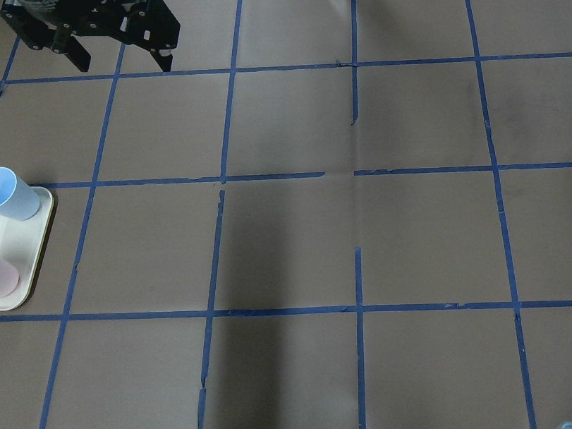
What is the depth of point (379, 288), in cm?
79.7
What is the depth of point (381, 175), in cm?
87.7
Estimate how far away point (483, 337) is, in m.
0.759
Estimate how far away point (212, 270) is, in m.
0.827
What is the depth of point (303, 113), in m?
0.945
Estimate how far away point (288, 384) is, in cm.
74.4
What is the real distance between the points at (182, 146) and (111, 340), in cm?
35.8
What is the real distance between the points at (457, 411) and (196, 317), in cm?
42.7
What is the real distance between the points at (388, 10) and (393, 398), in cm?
74.7
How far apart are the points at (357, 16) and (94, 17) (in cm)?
67.1
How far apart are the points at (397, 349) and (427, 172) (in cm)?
30.5
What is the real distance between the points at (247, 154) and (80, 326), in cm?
39.4
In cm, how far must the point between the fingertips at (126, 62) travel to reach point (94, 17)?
9.4
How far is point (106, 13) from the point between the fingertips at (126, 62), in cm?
9.9
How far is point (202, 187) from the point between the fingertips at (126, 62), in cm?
38.5
